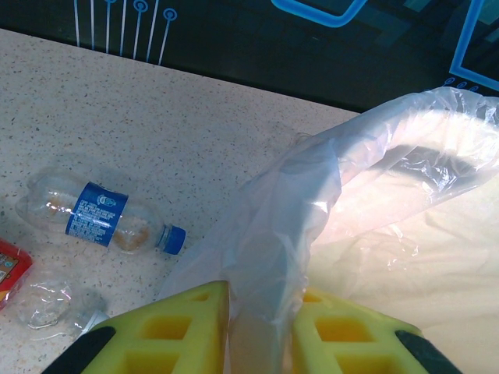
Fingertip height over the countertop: 274 mm
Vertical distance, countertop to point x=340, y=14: 161 mm
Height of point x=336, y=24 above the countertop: 146 mm
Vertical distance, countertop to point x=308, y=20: 139 mm
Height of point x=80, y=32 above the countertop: 21 mm
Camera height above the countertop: 364 mm
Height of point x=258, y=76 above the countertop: 21 mm
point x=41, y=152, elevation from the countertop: 0 mm
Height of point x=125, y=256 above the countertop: 0 mm
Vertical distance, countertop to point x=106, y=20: 49 mm
